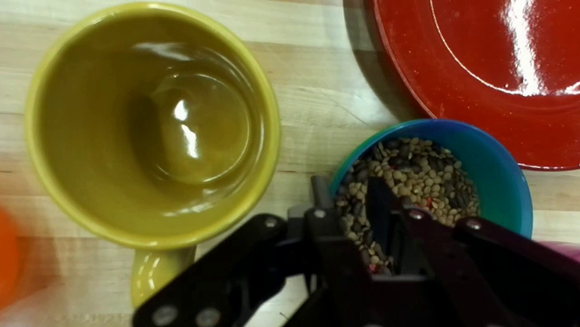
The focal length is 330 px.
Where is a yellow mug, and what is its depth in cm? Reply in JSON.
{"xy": [154, 136], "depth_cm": 20.7}
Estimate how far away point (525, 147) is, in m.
0.22
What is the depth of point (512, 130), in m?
0.23
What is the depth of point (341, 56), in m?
0.22
